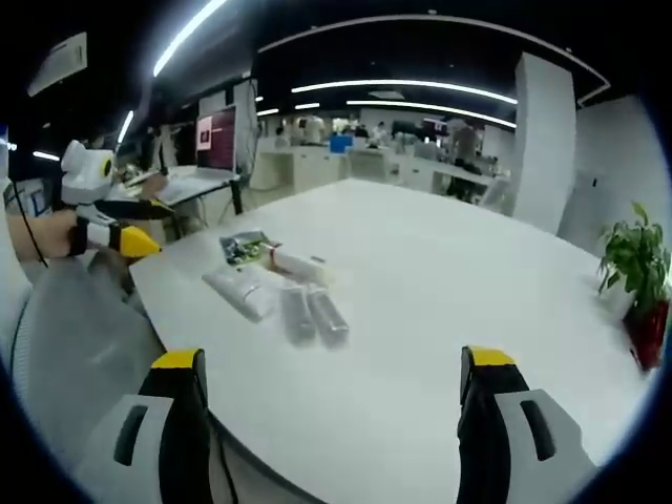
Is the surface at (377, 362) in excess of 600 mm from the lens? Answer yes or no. no
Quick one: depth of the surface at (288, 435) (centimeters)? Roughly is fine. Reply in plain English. The range from the camera to the surface at (288, 435) is 17 cm.
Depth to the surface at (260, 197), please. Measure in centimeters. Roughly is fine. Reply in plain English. Relative to the camera, the surface at (260, 197) sits at a depth of 322 cm.
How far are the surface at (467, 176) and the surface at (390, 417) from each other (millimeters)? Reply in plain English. A straight line from the surface at (467, 176) to the surface at (390, 417) would be 2574 mm long.
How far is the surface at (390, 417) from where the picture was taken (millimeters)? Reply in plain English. The surface at (390, 417) appears at a camera distance of 191 mm.
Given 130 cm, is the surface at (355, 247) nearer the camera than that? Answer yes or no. yes
